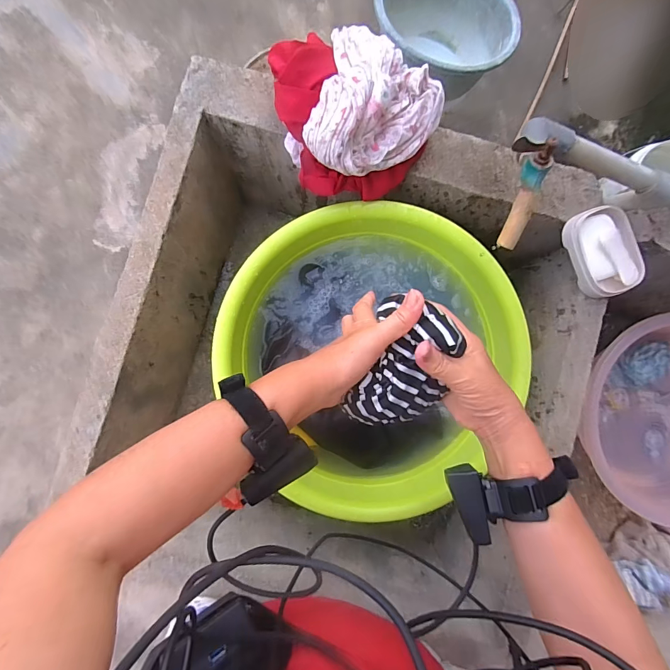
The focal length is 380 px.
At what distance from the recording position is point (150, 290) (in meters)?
0.536

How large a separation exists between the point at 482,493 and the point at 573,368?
0.295m

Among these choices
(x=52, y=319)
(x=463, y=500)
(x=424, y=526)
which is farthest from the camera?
(x=52, y=319)

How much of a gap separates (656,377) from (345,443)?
0.684 m

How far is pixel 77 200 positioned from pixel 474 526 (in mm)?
1681

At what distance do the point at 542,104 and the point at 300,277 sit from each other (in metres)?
1.793

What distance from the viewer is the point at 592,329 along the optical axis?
1.837 feet

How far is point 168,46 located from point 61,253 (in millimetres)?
935

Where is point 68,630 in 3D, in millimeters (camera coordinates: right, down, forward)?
(-136, 151, 193)

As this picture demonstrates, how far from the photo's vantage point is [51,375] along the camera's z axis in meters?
1.361

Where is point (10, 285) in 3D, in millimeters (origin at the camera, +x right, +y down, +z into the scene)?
(-1224, -187, 1418)

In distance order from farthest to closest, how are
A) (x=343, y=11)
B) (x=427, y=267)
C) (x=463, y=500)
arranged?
1. (x=343, y=11)
2. (x=427, y=267)
3. (x=463, y=500)

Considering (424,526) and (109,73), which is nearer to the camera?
(424,526)

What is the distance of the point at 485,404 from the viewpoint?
1.157ft

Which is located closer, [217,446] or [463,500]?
[217,446]

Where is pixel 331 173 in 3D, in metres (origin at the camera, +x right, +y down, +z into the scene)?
(-0.005, -0.215, 0.500)

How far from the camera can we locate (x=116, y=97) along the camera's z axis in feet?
4.892

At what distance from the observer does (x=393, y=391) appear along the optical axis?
36.5cm

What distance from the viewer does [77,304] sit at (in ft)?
4.631

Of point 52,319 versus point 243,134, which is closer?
point 243,134

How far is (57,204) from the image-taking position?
1.420m

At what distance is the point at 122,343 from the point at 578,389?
65.4 centimetres

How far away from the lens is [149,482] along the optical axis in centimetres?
26.1
